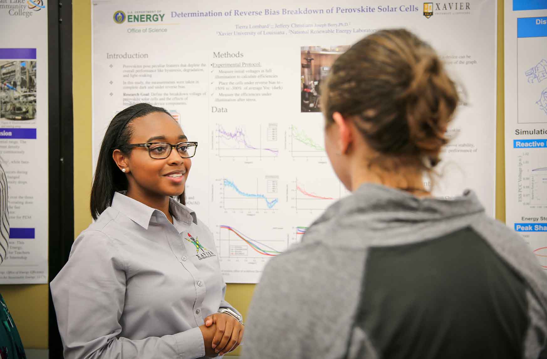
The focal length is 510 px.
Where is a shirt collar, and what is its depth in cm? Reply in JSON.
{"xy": [148, 212], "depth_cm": 99.6}
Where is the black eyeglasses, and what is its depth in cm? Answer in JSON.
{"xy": [167, 148], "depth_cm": 102.9}
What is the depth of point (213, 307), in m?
1.049
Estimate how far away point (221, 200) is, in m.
1.334
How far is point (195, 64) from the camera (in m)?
1.331
